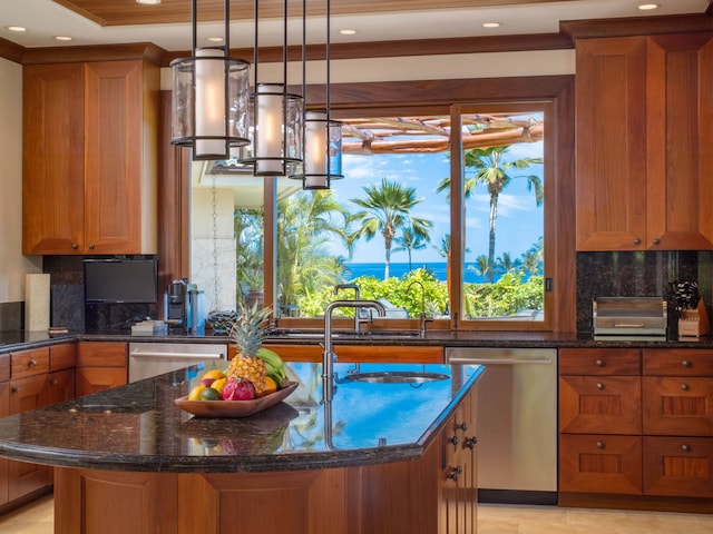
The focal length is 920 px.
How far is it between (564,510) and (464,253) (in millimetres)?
1636

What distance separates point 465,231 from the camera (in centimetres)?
567

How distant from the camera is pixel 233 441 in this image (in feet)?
7.71

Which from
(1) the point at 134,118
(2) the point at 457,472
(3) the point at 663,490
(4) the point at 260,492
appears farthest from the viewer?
(1) the point at 134,118

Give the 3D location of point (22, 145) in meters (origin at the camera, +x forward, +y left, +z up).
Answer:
(5.88, 2.13, 0.78)

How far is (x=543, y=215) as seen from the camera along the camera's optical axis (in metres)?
5.59

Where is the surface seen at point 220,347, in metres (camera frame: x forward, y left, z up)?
(5.36, 0.80, -0.47)

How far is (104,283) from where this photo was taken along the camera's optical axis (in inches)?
235

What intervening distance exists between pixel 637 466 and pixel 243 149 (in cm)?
301

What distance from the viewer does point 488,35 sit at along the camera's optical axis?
5.50 meters

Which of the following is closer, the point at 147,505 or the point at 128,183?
the point at 147,505

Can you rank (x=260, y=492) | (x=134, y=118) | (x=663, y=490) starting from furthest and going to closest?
(x=134, y=118) > (x=663, y=490) > (x=260, y=492)

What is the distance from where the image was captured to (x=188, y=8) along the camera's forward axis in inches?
200

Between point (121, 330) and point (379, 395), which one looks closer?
point (379, 395)

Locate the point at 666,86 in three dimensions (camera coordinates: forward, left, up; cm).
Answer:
(518, -175, 102)

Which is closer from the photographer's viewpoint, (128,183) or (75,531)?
(75,531)

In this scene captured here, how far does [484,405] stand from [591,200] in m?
1.32

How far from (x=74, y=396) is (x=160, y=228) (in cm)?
122

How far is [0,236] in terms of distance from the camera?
565 cm

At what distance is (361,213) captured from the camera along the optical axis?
5.81 m

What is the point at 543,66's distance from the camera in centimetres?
552

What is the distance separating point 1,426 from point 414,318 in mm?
3495

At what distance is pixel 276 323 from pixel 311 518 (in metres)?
3.58
